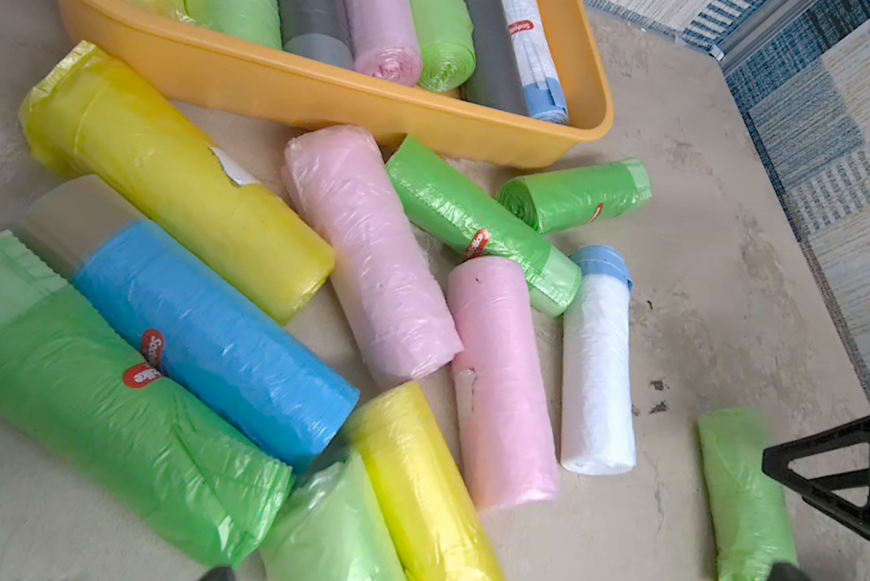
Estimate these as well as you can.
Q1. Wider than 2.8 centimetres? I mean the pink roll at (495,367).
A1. yes

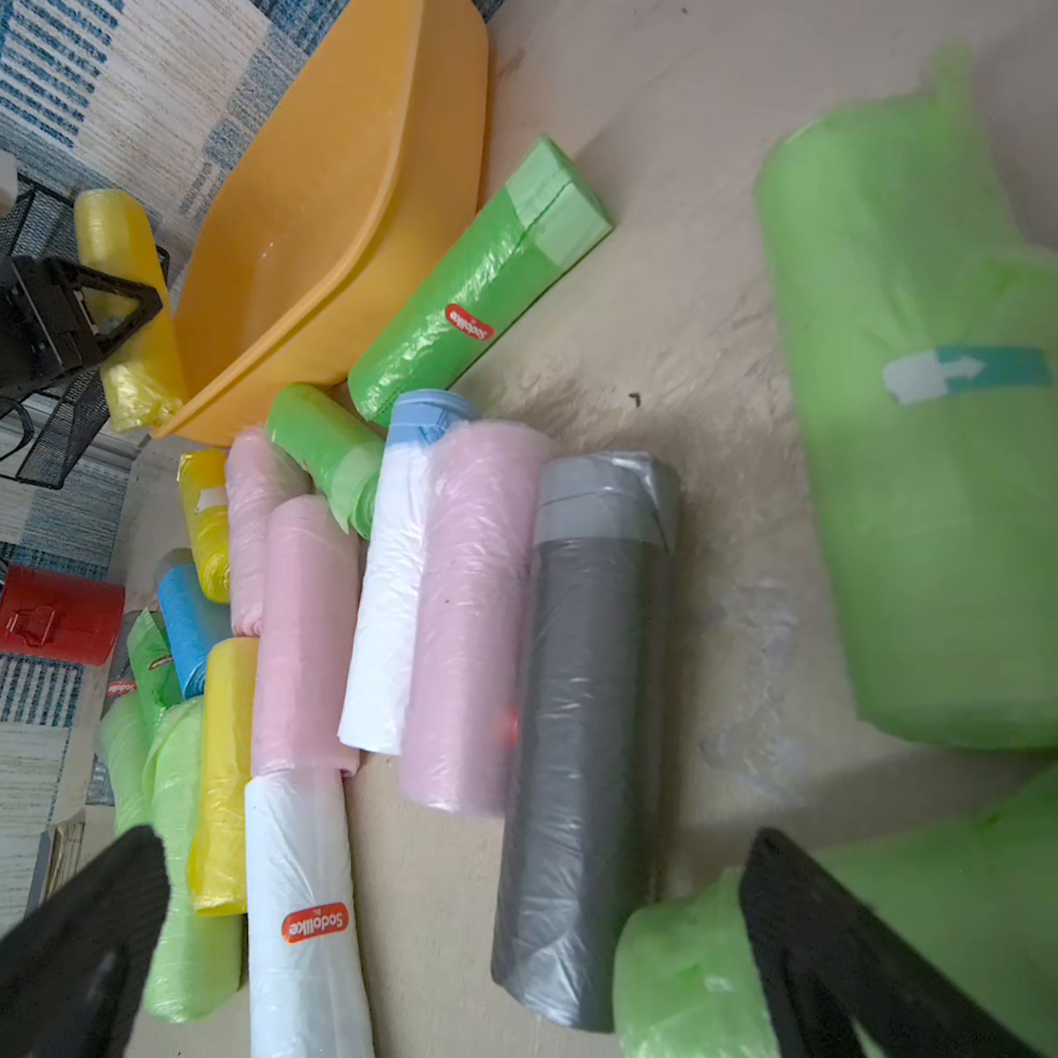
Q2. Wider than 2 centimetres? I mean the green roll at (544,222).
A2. yes

